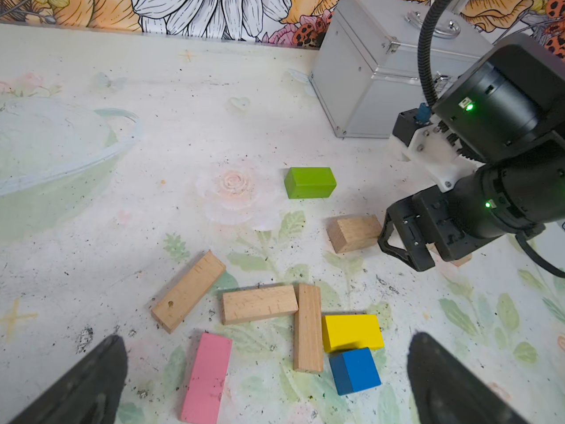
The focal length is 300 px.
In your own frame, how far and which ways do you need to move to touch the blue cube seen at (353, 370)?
Right: 7.7 cm, down: 17.1 cm, forward: 10.5 cm
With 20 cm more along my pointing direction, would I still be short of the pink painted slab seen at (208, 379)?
No
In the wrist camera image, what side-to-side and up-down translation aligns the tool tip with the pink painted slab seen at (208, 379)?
Left: 4.9 cm, down: 15.7 cm
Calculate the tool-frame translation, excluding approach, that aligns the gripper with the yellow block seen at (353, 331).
Right: 8.8 cm, down: 17.3 cm
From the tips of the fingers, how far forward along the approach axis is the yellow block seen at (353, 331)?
14.4 cm
